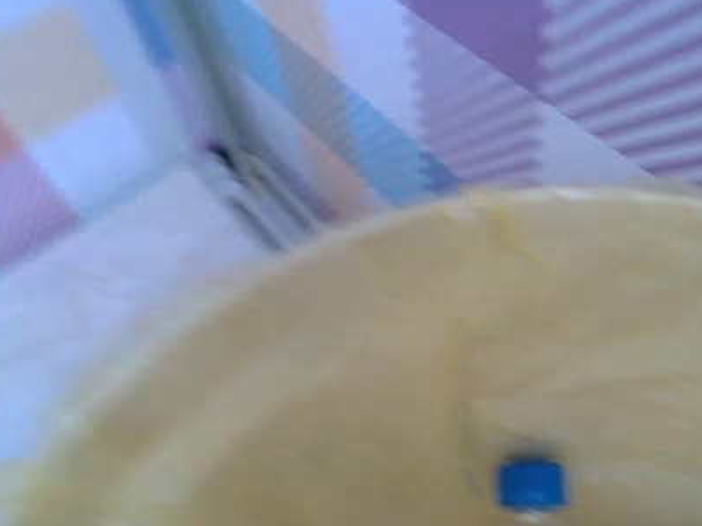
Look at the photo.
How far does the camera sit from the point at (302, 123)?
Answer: 21.9 inches
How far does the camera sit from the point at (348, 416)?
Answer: 9.4 inches
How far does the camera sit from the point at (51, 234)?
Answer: 25.5 inches
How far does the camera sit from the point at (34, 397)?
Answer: 21.1 inches
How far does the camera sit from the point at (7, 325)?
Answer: 23.0 inches
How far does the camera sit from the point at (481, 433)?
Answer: 10.7 inches
